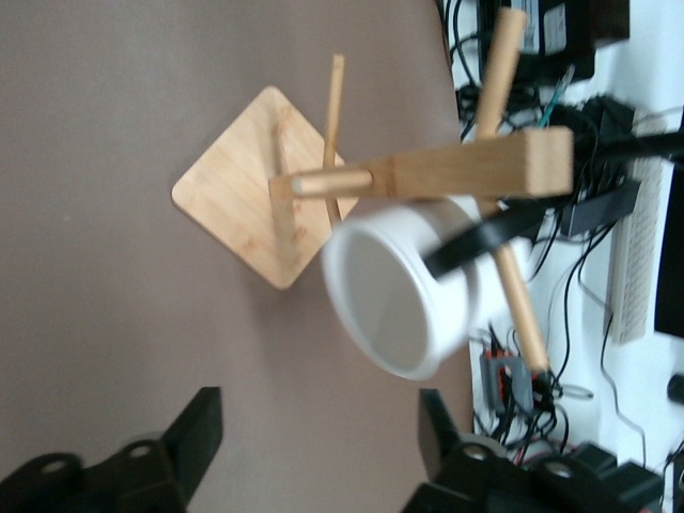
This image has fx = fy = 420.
Question: Estimate the camera's range to the rack at pixel (516, 291). [m]
Answer: 0.177 m

Question: Camera distance of the surface at (262, 20)? [m]
Answer: 0.433 m

Question: Tell which is farther away: the surface at (364, 78) or the surface at (658, 91).
Answer: the surface at (658, 91)

Question: distance the rack at pixel (516, 291) and the surface at (317, 327)
[m]
Answer: 0.350 m

Question: Between the surface at (530, 384) and the surface at (317, 327), which is nearer the lens?
Answer: the surface at (317, 327)

Question: How far is the surface at (304, 310) from where the picture was taken? [m]
Answer: 0.492 m

Question: What's the spatial distance between the surface at (530, 384) and the surface at (364, 78)? [m]
Answer: 0.513 m

